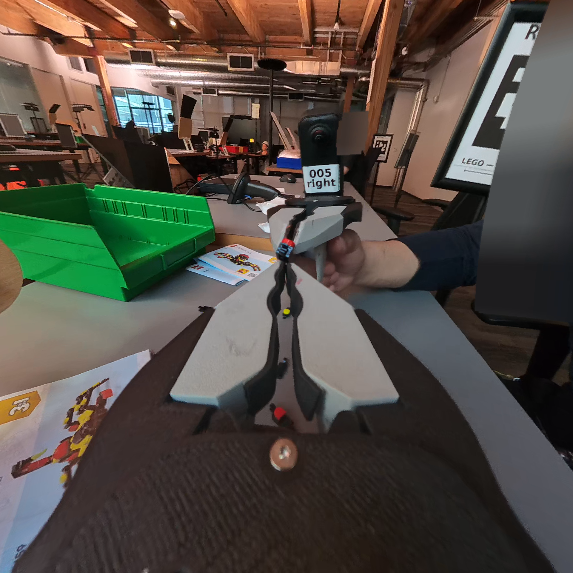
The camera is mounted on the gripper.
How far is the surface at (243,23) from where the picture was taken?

about 466.8 cm

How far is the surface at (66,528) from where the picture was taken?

about 4.3 cm

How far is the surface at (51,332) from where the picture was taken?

about 25.4 cm

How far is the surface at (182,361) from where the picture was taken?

about 7.4 cm

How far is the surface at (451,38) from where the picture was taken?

about 430.9 cm

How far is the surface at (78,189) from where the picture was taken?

about 47.4 cm

